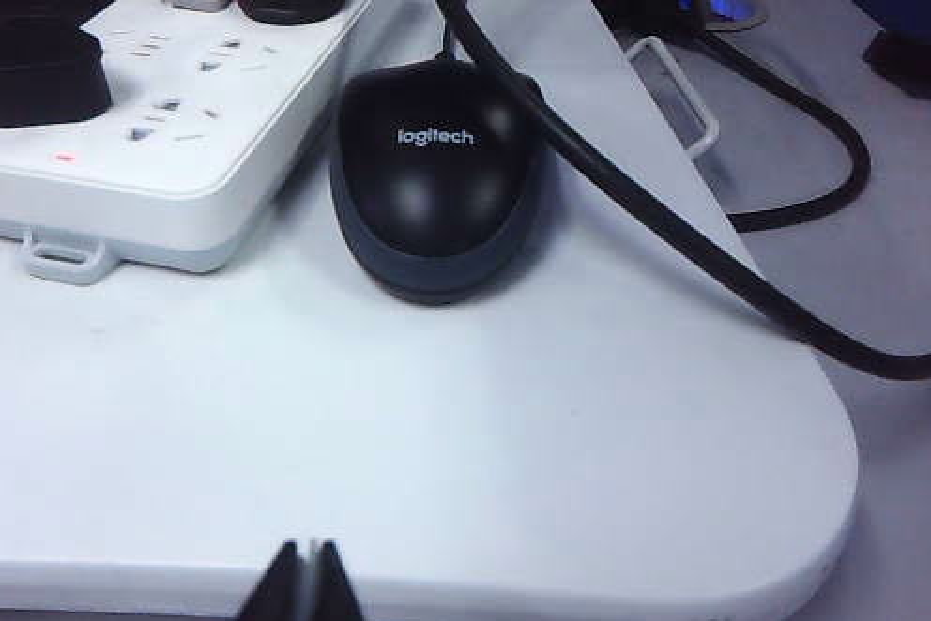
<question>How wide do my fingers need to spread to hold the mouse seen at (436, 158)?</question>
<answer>0.056 m</answer>
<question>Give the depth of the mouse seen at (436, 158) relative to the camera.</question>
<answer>0.216 m</answer>
